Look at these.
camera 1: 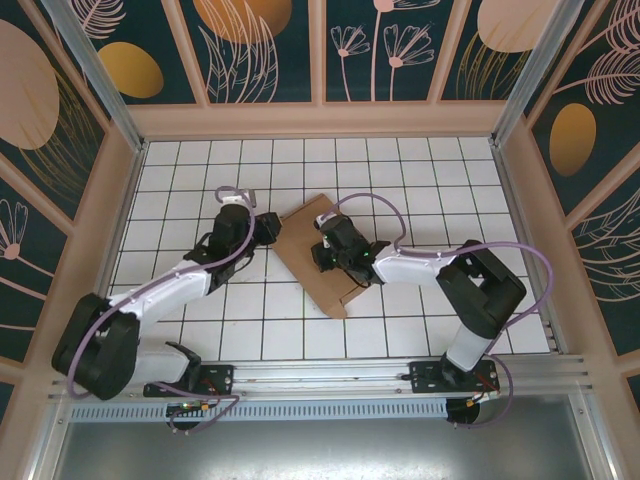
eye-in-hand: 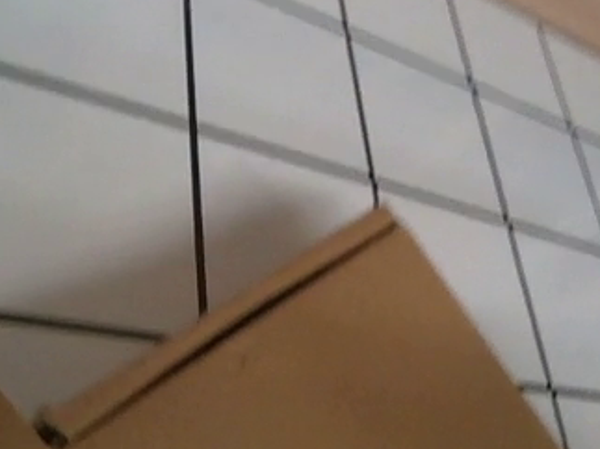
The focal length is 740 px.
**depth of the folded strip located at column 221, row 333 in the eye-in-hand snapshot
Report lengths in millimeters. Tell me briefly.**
221 millimeters from the camera.

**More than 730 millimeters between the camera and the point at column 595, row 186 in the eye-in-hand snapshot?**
no

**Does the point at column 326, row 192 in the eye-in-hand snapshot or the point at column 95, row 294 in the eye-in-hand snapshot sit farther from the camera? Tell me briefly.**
The point at column 326, row 192 in the eye-in-hand snapshot is deeper.

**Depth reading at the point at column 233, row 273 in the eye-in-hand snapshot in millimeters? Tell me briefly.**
Estimated at 293 millimeters.

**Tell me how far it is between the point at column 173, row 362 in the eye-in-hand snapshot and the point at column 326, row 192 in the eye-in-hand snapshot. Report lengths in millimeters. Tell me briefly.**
Roughly 160 millimeters in a straight line.

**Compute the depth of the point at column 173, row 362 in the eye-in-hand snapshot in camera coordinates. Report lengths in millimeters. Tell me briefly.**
The point at column 173, row 362 in the eye-in-hand snapshot sits about 205 millimeters away.

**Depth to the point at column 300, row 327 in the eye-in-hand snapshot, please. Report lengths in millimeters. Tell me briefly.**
The depth is 236 millimeters.

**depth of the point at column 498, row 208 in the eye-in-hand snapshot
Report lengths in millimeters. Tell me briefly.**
Close to 426 millimeters.

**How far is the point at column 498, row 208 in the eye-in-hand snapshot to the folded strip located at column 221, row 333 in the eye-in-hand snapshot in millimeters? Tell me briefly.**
About 251 millimeters.

